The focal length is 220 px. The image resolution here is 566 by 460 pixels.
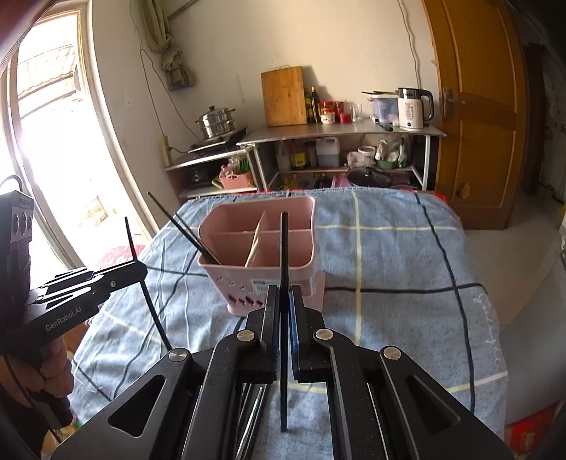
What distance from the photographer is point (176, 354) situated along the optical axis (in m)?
0.07

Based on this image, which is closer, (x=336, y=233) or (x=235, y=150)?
(x=336, y=233)

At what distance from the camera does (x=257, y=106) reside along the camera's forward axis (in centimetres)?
145.9

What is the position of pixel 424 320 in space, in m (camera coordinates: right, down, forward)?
(0.196, 0.114, 0.236)

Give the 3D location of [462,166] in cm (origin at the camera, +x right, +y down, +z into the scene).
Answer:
(115.8, -45.3, 97.6)

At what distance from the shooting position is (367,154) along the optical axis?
4.382 feet

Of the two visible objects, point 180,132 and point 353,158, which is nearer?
point 353,158

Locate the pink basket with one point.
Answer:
(258, 247)

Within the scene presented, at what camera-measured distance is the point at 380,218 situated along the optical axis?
0.43 metres

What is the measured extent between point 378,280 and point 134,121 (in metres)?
1.64

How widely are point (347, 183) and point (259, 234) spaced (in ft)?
3.96

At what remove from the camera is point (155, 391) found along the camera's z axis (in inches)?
1.98

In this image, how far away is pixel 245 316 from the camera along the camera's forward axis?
1.044ft

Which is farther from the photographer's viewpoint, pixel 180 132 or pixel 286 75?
pixel 180 132

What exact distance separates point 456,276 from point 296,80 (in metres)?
1.50

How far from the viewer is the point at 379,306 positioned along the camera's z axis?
10.90 inches

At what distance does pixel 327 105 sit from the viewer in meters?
1.27

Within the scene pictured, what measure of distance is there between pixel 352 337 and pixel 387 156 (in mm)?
1418
